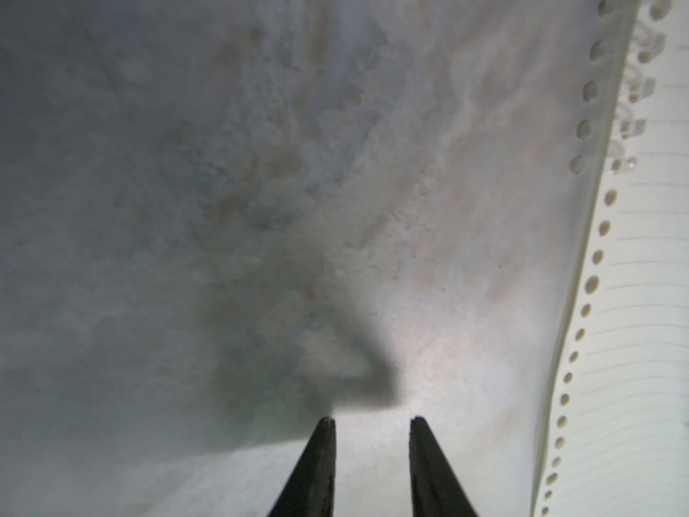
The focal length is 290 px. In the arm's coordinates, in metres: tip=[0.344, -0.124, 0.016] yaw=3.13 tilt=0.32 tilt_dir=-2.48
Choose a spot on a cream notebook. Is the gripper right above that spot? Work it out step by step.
Cream notebook: at (668, 426)
Where the gripper would land: (365, 404)
Error right in the picture ≈ 0.168 m
Error up in the picture ≈ -0.048 m
Picture right, in the arm's axes = (cos(yaw), sin(yaw)) = (cos(3.13), sin(3.13)) = (-1.000, 0.012)
Picture up, in the arm's axes = (-sin(yaw), cos(yaw)) = (-0.012, -1.000)
Move = error right × picture right + error up × picture up = 0.168 × (-1.000, 0.012) + (-0.048) × (-0.012, -1.000) = (-0.167, 0.050) m
Target = tip + move = (0.344, -0.124) + (-0.167, 0.050) = (0.177, -0.074) m
Distance to move = √((-0.167)² + 0.050²) = 0.174 m
Lined up (within 0.02 m)? 0.174 ≥ 0.02, so no
